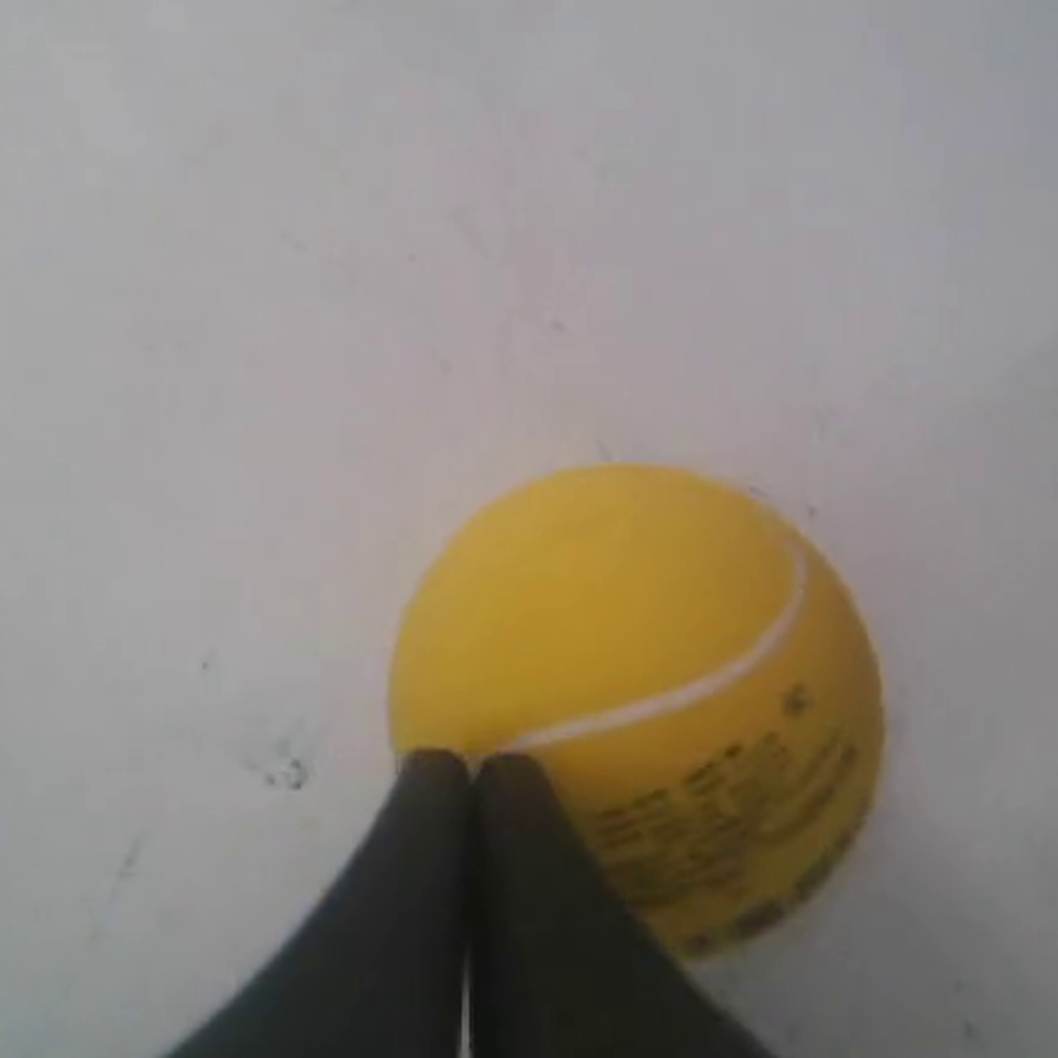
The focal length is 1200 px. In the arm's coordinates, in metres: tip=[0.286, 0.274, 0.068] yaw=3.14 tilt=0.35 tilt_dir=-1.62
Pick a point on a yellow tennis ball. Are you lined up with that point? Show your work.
Yellow tennis ball: pixel (648, 656)
Where the gripper would land: (456, 750)
Gap right in the picture ≈ 0.020 m
Gap up in the picture ≈ 0.018 m
Picture right, in the arm's axes = (cos(yaw), sin(yaw)) = (cos(3.14), sin(3.14)) = (-1.000, 0.002)
Picture up, in the arm's axes = (-sin(yaw), cos(yaw)) = (-0.002, -1.000)
Move = gap right * picture right + gap up * picture up = 0.020 * (-1.000, 0.002) + 0.018 * (-0.002, -1.000) = (-0.020, -0.018) m
Target = tip + move = (0.286, 0.274) + (-0.020, -0.018) = (0.266, 0.256) m
Length of the move = sqrt((-0.020)^2 + (-0.018)^2) = 0.027 m
Lined up (within 0.02 m)? 0.027 >= 0.02, so no
